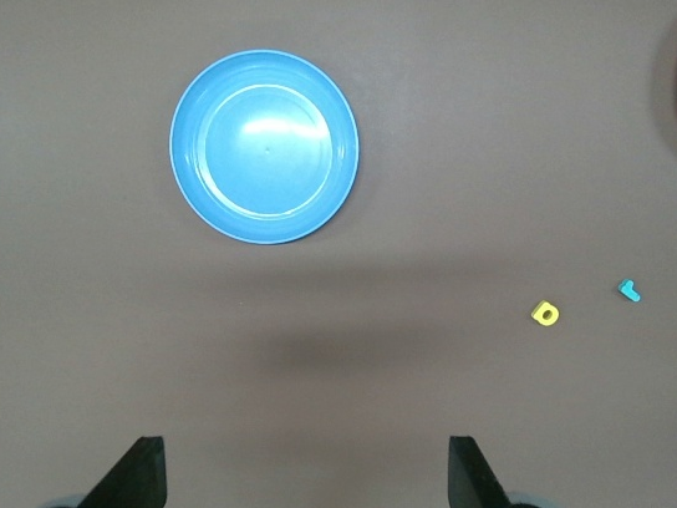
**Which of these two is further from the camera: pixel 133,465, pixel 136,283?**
Pixel 136,283

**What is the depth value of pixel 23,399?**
About 23.1 inches

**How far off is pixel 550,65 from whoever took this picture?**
About 20.0 inches

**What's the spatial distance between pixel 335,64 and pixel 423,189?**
About 6.4 inches

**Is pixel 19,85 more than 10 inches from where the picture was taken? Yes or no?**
Yes

